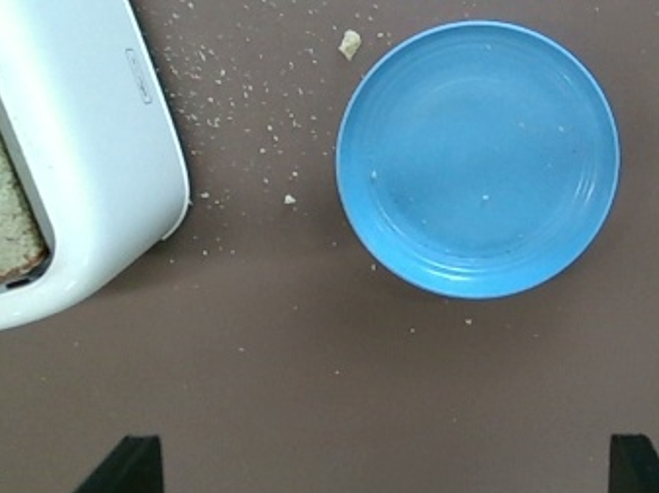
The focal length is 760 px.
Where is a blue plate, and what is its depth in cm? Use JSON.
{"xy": [480, 155], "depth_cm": 54.7}
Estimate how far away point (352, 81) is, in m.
0.540
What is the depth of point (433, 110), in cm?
53.8
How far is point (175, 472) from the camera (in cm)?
60.3
